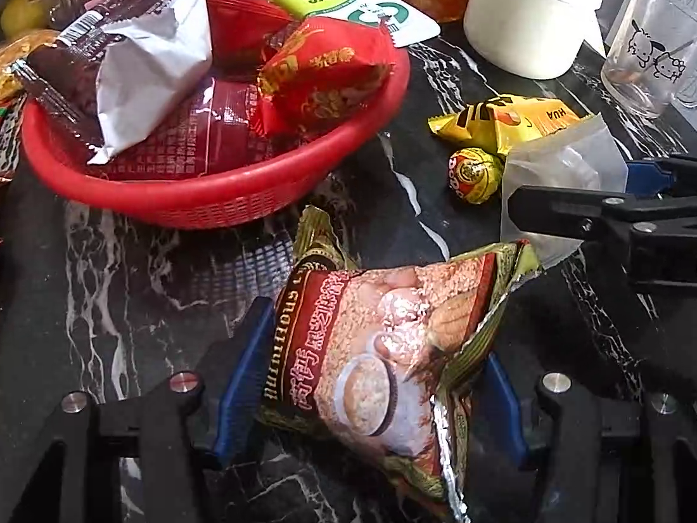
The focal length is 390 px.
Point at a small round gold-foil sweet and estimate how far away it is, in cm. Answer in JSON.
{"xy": [474, 175], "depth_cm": 17.4}
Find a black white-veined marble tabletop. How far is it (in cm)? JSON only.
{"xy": [115, 284], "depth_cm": 13.9}
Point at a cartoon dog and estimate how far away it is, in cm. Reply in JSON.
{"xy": [656, 56], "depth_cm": 23.2}
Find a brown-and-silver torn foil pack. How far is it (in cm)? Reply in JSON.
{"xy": [127, 75], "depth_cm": 10.8}
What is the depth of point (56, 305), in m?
0.126
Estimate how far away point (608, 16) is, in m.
1.527
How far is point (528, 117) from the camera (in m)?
0.181
